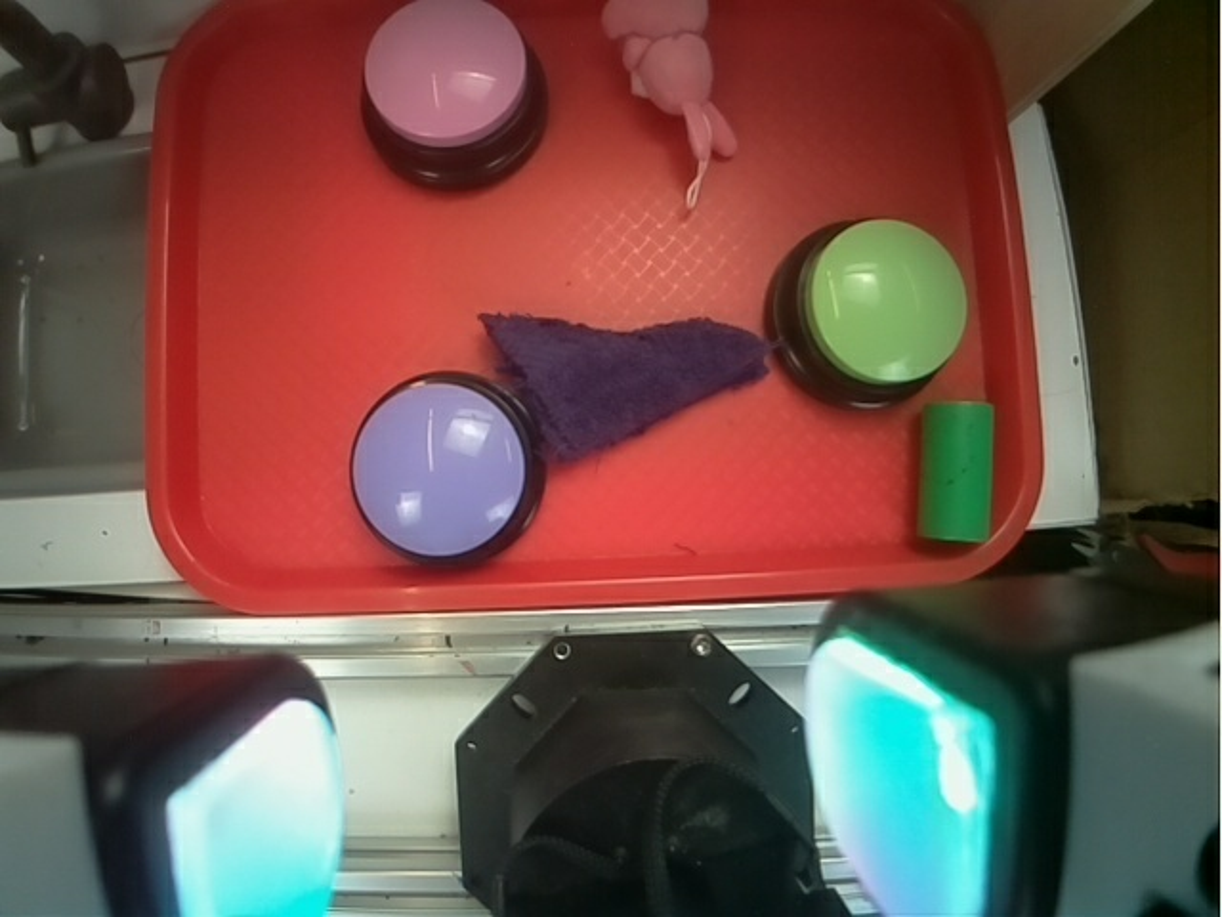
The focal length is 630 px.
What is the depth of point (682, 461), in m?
0.29
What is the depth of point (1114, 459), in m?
0.30
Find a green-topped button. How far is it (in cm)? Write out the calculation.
Pixel: (884, 295)
Edges: (884, 220), (884, 383)
Apparent size = 383 - 220 = 163 px
Physical size ≈ 7.2 cm
Depth = focal length × physical size / apparent size = 630 × 7.2 / 163 = 27.8 cm
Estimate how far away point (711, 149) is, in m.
0.29
